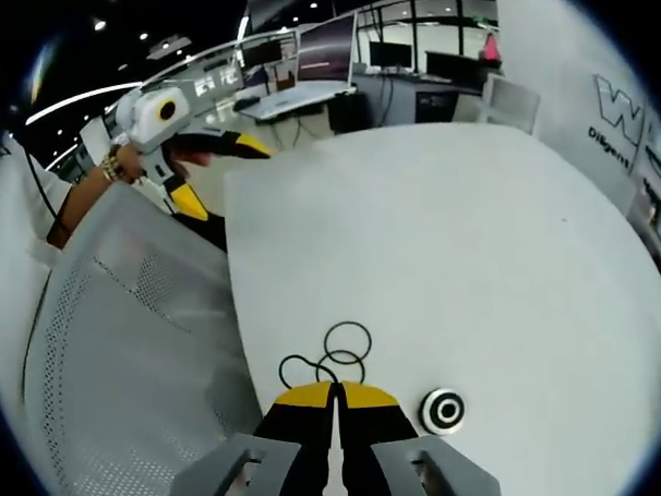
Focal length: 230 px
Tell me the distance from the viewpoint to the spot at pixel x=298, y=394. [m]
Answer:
About 0.081 m.
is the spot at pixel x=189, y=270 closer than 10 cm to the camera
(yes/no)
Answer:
no
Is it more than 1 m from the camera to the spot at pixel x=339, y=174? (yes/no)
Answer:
no
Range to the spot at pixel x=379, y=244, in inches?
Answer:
Close to 11.0 in.
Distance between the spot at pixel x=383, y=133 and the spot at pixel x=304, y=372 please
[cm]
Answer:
It comes to 57.3 cm.
